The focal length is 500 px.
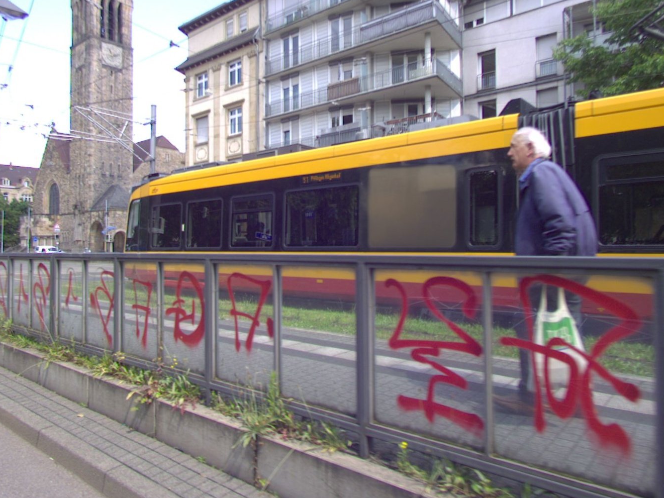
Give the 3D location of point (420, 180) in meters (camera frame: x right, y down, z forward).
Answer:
(1.51, -1.14, 8.66)

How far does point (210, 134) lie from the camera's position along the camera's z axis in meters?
36.7

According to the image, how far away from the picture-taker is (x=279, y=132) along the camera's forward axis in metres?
32.5

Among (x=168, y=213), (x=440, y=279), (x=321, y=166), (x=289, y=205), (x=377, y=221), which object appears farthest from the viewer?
(x=168, y=213)

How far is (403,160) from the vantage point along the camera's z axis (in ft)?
29.1

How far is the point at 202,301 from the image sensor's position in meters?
11.9

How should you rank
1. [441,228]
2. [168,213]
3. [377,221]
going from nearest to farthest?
1. [377,221]
2. [441,228]
3. [168,213]

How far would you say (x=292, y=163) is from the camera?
10.6 metres

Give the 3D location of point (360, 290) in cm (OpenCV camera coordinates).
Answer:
(54, 75, 945)

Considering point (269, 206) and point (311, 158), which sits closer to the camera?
point (311, 158)

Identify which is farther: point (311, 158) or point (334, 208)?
point (334, 208)

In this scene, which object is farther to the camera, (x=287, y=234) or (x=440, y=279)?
(x=287, y=234)

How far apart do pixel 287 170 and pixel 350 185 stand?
1736mm

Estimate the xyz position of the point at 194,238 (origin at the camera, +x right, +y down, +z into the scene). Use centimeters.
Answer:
(-359, -28, 1271)

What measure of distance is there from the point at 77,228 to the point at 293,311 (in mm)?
73704

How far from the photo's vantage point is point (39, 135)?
756 inches

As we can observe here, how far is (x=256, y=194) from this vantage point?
11.3 metres

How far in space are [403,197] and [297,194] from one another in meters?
2.45

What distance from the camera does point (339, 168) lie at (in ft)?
32.1

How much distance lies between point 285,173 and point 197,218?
335cm

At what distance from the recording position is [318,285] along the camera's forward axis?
10.1 m

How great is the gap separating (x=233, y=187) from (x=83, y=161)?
71.5 meters

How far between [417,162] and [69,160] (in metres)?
80.4
